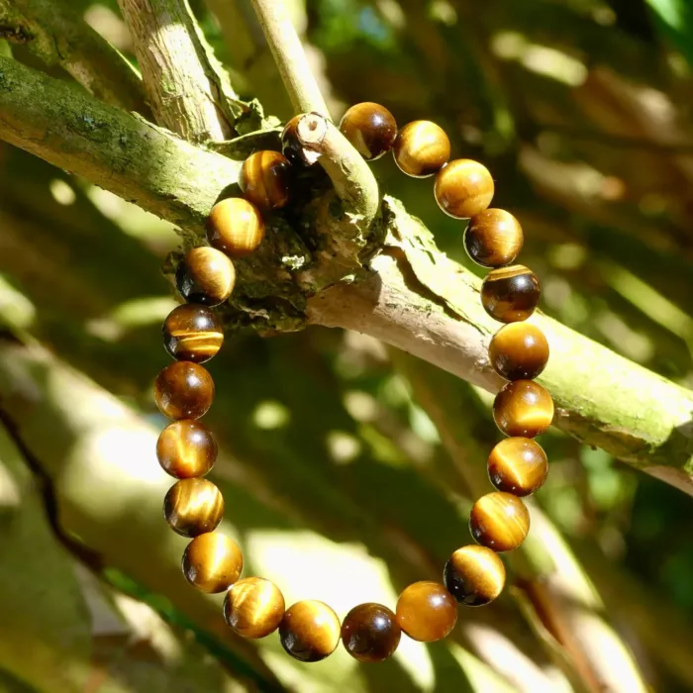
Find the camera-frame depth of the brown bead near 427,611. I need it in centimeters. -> 15.4 centimeters.
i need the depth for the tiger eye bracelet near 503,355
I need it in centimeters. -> It's about 15.2 centimeters away.
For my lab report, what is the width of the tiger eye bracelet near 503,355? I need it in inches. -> 2.1 inches
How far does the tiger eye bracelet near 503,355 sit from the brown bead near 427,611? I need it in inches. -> About 1.4 inches.
